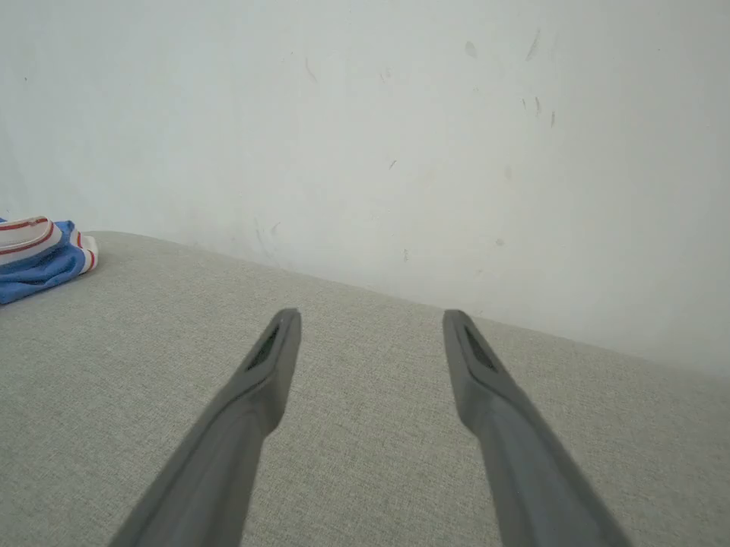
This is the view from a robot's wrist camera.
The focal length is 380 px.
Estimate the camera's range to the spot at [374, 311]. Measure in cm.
Seen from the camera, the spot at [374, 311] lies at a depth of 39.7 cm.
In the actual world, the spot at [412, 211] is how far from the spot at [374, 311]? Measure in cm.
The vector from the spot at [412, 211] to the spot at [374, 311] has a length of 17.8 cm.
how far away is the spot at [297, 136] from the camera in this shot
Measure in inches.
The spot at [297, 136] has a depth from the camera of 21.2 in.
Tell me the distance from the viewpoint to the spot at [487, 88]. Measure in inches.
The estimated depth of the spot at [487, 88] from the camera is 16.4 in.
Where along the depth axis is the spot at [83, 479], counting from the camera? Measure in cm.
Measured from the camera, the spot at [83, 479] is 21.3 cm away.
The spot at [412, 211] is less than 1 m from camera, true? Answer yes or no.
yes
